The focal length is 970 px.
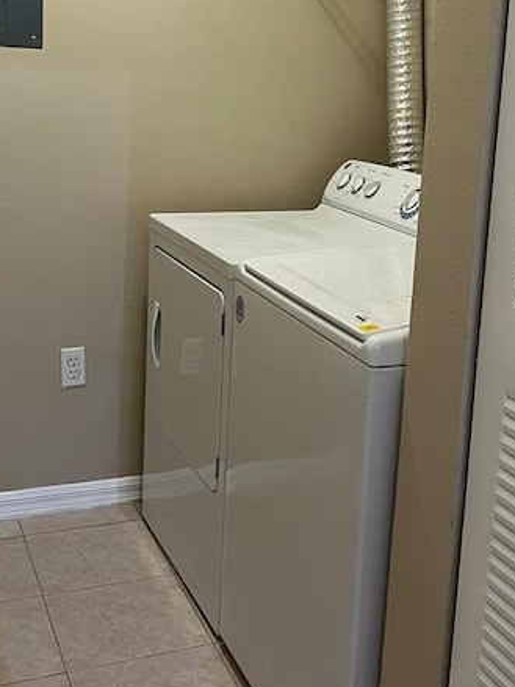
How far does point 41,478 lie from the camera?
304cm

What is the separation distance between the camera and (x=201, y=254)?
2.40 meters

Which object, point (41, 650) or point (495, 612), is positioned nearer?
point (495, 612)

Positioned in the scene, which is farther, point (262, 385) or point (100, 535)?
point (100, 535)

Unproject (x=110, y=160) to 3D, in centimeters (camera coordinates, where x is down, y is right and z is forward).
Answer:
(-53, -43, 282)

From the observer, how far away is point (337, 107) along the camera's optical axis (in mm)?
3004

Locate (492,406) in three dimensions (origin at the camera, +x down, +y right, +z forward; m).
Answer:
(0.09, 0.34, 1.39)

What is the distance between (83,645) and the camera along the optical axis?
245 centimetres

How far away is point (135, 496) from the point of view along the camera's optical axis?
10.4 ft

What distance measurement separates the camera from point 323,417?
1.79m

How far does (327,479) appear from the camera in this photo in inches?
70.7

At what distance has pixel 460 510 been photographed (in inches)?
58.5

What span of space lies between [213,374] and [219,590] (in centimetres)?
51

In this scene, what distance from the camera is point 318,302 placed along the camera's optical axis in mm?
1812

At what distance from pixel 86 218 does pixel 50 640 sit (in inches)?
44.8

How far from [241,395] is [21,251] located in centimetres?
97

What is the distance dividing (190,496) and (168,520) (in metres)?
0.23

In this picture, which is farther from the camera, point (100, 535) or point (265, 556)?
point (100, 535)

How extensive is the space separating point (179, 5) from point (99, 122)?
412mm

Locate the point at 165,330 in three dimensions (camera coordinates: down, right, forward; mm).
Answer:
(-38, -254, 2731)

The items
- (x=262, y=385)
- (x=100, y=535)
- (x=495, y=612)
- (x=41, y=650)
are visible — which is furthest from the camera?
(x=100, y=535)

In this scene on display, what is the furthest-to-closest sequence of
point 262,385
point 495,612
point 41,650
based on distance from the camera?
point 41,650
point 262,385
point 495,612

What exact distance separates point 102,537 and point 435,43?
77.6 inches
